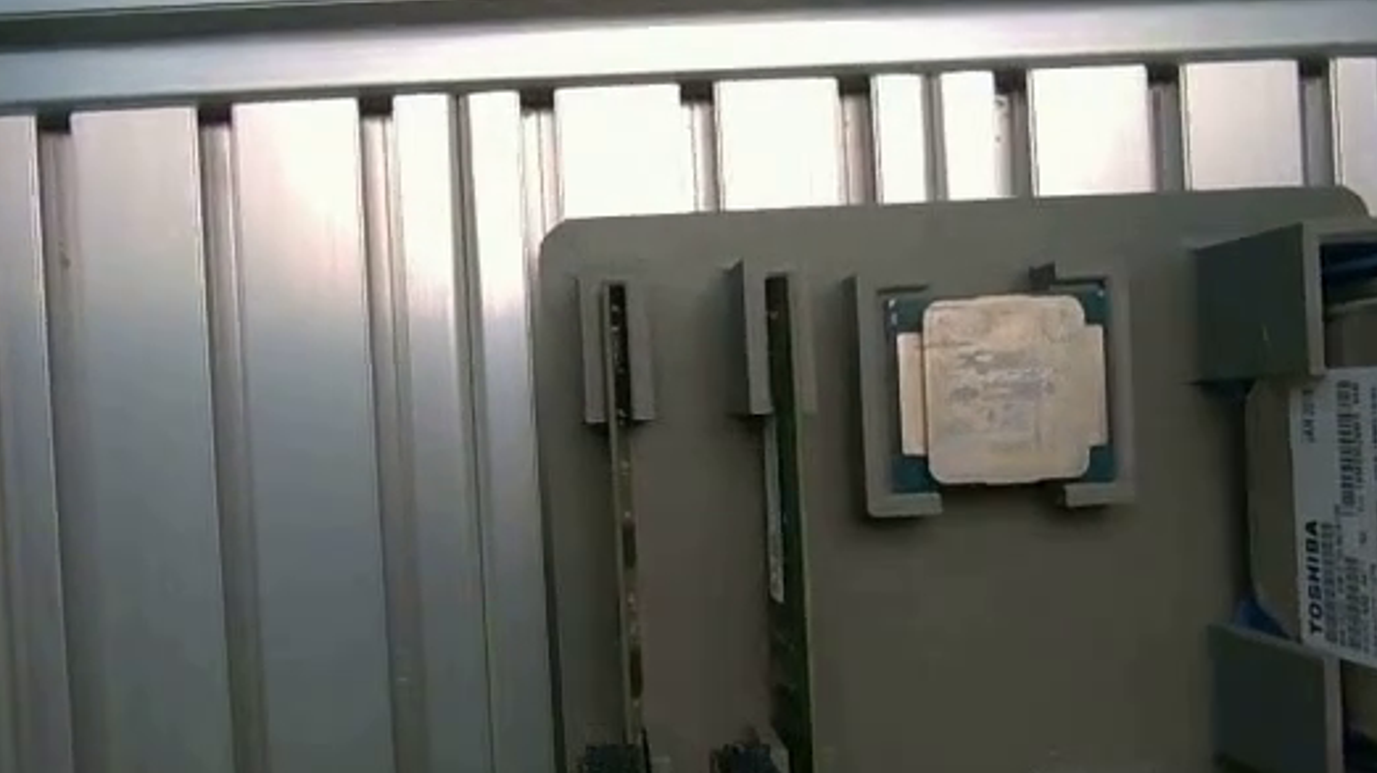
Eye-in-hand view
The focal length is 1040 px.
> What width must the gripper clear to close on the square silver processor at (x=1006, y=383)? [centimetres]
approximately 4.3 centimetres
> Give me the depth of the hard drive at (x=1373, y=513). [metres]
approximately 0.209 metres
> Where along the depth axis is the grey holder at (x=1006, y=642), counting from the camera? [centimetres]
approximately 25.4 centimetres
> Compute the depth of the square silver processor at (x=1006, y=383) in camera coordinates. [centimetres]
approximately 24.0 centimetres
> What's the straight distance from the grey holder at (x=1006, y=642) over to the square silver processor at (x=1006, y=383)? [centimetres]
approximately 6.5 centimetres
